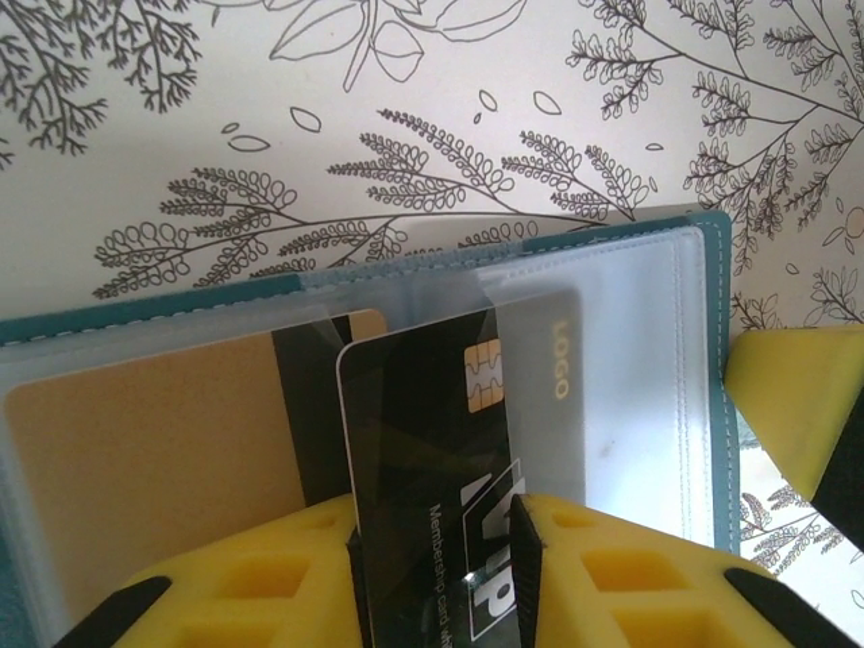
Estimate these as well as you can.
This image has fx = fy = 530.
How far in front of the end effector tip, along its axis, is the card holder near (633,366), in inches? 1.4 inches.
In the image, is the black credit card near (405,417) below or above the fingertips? Above.
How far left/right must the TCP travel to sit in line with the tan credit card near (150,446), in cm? Left 4.3 centimetres.
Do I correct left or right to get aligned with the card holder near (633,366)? Right.
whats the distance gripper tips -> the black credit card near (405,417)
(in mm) 27 millimetres.
